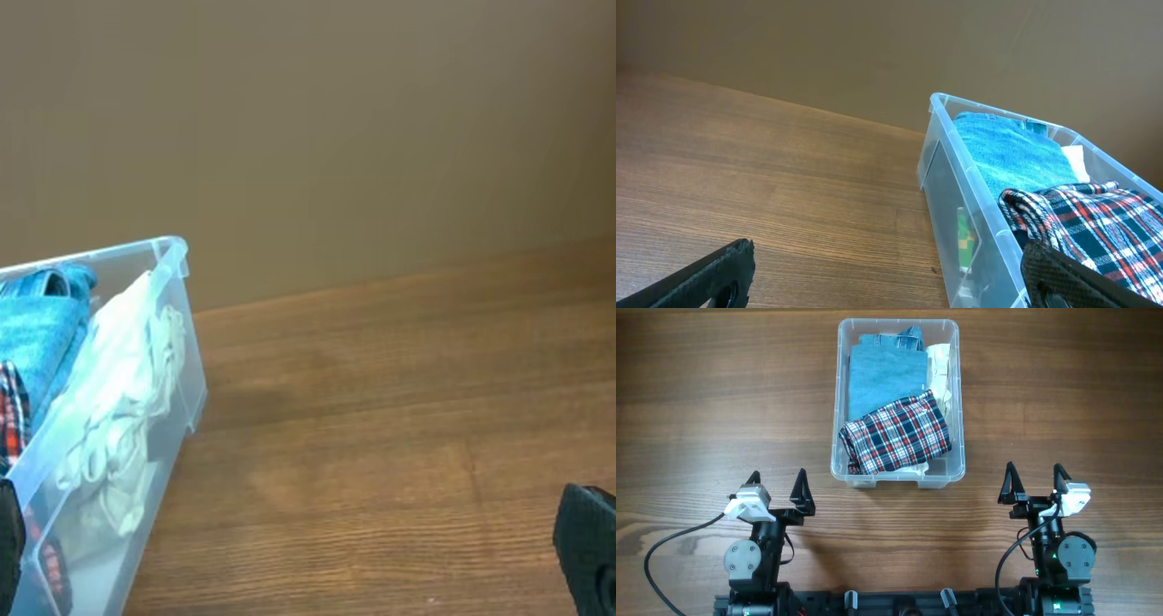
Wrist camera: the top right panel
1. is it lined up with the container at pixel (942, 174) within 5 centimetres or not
Nope
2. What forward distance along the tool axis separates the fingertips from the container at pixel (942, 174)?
0.240 metres
